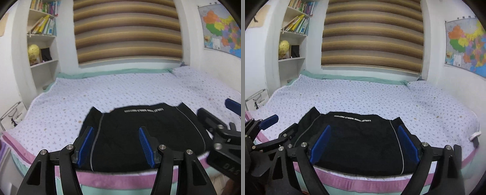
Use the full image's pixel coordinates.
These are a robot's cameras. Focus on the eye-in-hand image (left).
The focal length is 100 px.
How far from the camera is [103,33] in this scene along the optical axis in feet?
3.07

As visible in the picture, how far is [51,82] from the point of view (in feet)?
3.76

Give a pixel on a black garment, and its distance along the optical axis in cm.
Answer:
(135, 136), 35.3 cm

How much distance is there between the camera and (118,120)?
443 mm

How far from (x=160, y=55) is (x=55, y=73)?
150.0cm

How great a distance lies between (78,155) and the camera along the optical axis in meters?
0.07

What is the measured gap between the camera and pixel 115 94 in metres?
0.74

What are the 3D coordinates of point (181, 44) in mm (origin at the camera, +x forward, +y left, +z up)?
(954, -833, 733)

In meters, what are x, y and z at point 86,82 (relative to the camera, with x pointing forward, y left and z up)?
(0.994, 0.369, 0.163)

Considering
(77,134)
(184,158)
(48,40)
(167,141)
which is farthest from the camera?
(48,40)

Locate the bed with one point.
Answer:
[119, 90]

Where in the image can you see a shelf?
(43, 35)

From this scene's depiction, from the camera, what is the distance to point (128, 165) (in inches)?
9.28

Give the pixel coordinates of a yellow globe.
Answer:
(33,51)

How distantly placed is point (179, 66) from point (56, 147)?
148.7 cm

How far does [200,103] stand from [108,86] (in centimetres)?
80.7

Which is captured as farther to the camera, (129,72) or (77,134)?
(129,72)

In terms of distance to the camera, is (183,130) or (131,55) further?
(131,55)

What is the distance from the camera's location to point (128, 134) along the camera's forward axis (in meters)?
0.36

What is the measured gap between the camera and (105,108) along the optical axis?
1.961ft

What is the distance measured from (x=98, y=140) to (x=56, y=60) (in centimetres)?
127.3
